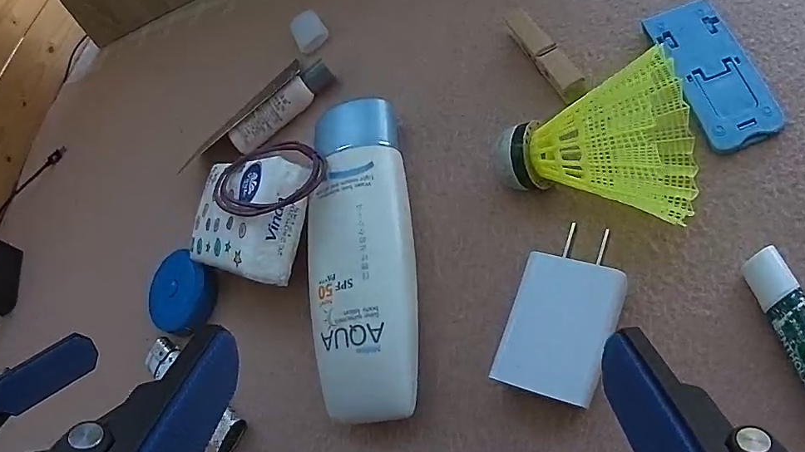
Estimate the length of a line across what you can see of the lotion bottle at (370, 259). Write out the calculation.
Physical span ~ 4.4 cm
Edge pixels: (308, 264), (414, 257)
Apparent span = sqrt((414 - 308)**2 + (264 - 257)**2) = 106 px
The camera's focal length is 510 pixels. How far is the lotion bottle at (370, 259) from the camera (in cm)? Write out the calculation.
Depth = focal length * physical span / apparent span = 510 * 4.4 / 106 = 21.2 cm
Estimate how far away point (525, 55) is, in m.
0.240
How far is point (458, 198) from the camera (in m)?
0.220
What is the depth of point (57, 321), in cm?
32.5
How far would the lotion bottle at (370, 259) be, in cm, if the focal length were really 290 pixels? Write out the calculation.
Depth = focal length * physical span / apparent span = 290 * 4.4 / 106 = 12.0 cm
